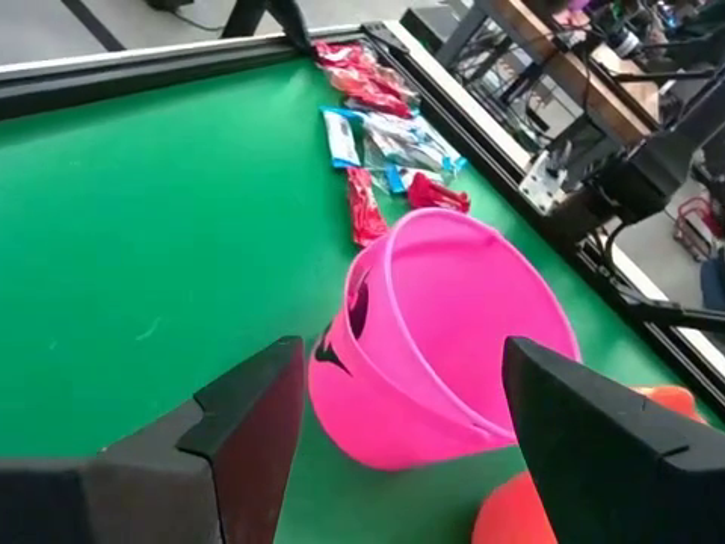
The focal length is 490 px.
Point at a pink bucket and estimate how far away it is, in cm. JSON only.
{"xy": [438, 333], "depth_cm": 37.3}
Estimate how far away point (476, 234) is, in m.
0.325
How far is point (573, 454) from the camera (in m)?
0.078
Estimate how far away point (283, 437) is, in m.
0.088
